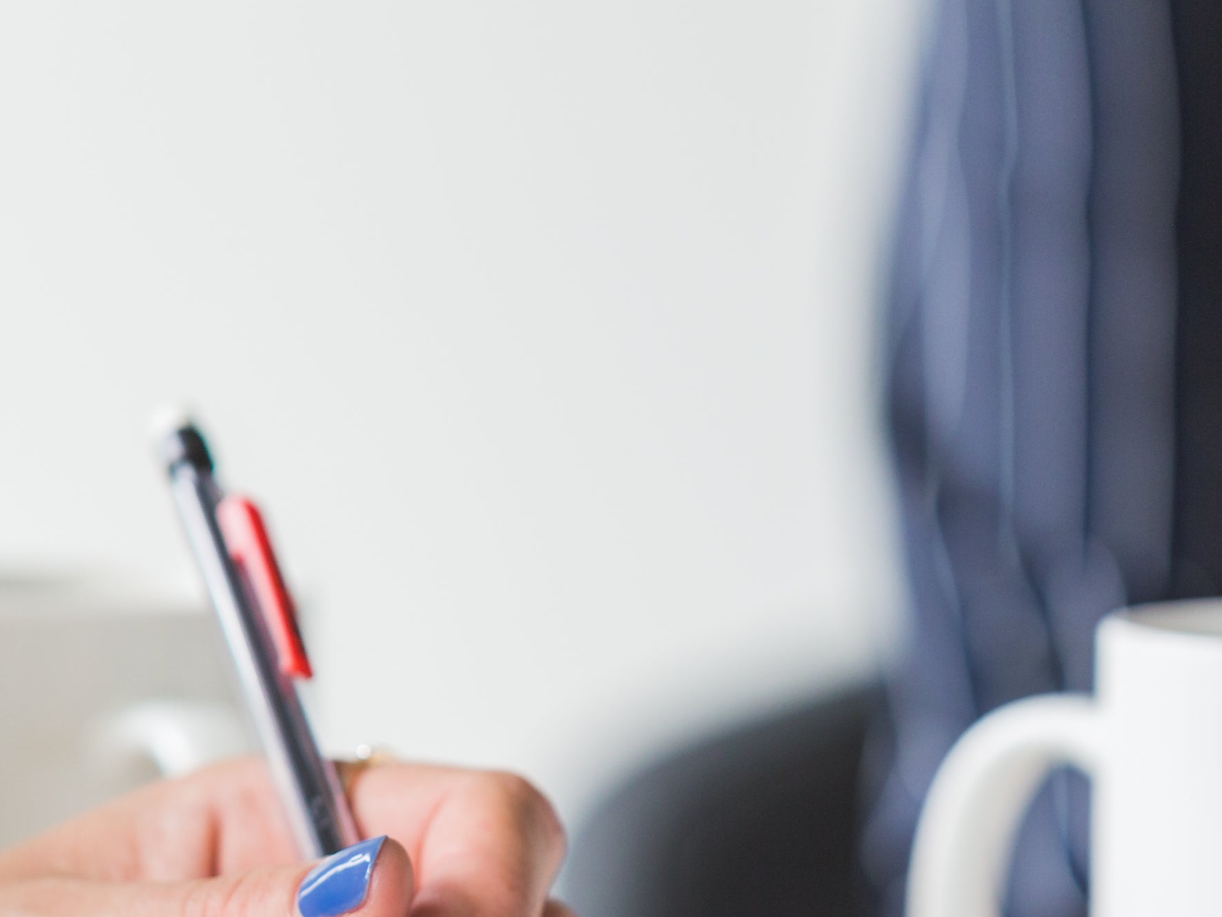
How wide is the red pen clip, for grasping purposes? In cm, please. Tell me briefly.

0.6 centimetres or so.

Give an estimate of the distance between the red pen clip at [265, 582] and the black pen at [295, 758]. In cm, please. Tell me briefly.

3.2 centimetres

